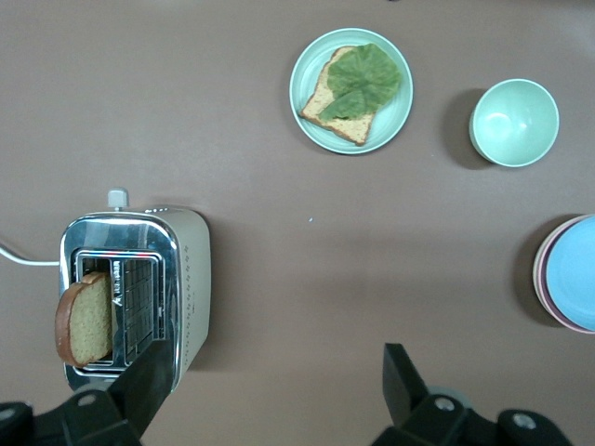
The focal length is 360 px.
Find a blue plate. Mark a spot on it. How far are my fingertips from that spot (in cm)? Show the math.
Where the fingertips would meet: pixel (277, 363), depth ≈ 16.4 cm
Blue plate: pixel (576, 274), depth ≈ 58.9 cm
Ahead = object depth - fingertip depth = 58.9 - 16.4 = 42.5 cm
Right of the fingertips ≈ 46.6 cm
Down from the fingertips ≈ 1.6 cm
Total distance = √(ahead² + right² + down²) = √(42.5² + 46.6² + 1.6²) = 63.1 cm
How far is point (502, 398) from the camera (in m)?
0.649
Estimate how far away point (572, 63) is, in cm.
59.6
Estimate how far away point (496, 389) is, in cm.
64.7
